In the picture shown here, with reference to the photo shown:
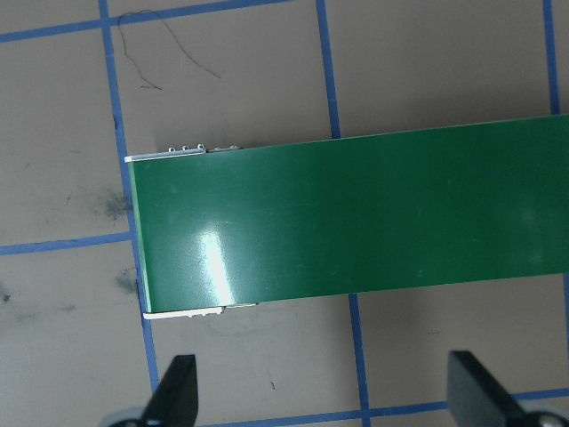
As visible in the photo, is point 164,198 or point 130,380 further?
point 130,380

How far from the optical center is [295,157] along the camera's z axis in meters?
0.394

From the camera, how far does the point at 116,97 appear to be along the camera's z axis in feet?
1.517

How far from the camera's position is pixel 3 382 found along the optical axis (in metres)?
0.485

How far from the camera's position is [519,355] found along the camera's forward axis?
46.5cm

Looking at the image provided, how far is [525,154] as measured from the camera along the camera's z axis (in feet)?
1.279

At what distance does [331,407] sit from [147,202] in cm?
31.0

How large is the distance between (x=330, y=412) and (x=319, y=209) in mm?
248

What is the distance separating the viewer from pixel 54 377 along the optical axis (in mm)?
483

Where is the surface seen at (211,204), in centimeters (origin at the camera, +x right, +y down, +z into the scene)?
(-7.6, -0.7, 39.8)

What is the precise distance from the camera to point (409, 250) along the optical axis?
1.295 feet

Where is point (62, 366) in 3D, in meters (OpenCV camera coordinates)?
(-0.267, 0.184, 0.482)

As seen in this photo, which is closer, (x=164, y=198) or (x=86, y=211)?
(x=164, y=198)

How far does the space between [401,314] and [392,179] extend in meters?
0.167

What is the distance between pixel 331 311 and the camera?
1.537ft

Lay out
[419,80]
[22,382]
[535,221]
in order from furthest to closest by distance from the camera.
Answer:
[22,382], [419,80], [535,221]

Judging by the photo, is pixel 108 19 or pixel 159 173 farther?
pixel 108 19

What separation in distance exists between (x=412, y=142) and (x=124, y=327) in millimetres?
377

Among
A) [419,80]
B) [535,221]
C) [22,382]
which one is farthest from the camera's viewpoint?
[22,382]

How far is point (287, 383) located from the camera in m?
0.475

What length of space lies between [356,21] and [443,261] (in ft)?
0.893

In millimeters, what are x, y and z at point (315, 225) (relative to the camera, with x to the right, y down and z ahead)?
(25, 14, 397)

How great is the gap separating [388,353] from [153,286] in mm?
270
